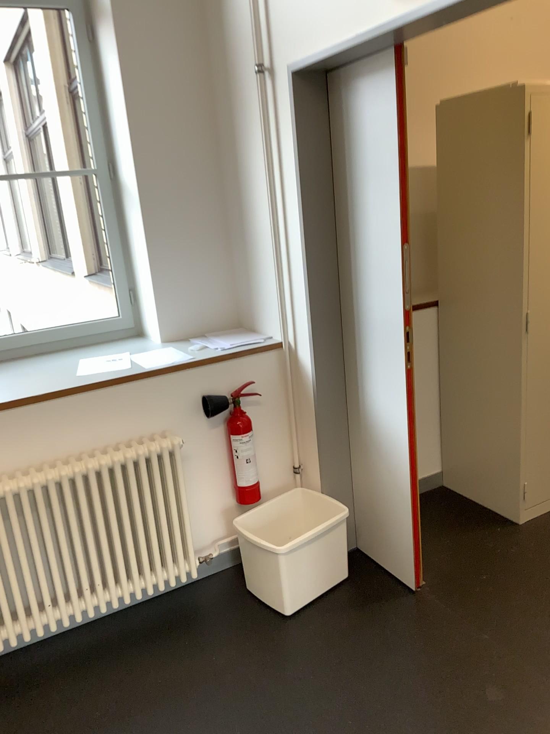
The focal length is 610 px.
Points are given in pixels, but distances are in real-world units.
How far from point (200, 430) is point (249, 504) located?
1.29ft

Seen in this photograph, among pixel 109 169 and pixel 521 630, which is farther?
pixel 109 169

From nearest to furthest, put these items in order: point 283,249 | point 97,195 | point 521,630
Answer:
point 521,630
point 283,249
point 97,195

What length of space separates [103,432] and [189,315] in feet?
2.63

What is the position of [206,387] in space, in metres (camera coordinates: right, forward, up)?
(-0.28, 2.54, -0.12)

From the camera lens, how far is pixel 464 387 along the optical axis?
299 centimetres

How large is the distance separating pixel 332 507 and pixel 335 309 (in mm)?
851

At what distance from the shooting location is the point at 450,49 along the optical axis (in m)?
3.12

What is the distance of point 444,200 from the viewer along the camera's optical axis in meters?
2.84

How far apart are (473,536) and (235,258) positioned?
1678 millimetres

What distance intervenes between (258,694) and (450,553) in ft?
3.51

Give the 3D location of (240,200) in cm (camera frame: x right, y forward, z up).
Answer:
(-15, 274, 71)

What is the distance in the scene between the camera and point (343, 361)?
2486 mm

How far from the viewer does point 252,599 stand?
248cm

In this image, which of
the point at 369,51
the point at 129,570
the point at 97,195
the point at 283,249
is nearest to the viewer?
the point at 369,51

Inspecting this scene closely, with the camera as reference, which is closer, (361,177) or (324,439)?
(361,177)

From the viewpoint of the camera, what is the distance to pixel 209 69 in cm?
271

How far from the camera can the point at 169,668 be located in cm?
215

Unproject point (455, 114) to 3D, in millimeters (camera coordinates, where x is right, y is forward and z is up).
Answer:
(792, 2674, 1064)

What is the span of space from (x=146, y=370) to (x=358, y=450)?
928 millimetres

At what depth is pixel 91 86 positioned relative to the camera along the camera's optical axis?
2.81 metres

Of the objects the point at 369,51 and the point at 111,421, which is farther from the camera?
the point at 111,421

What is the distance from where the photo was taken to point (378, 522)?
257 cm
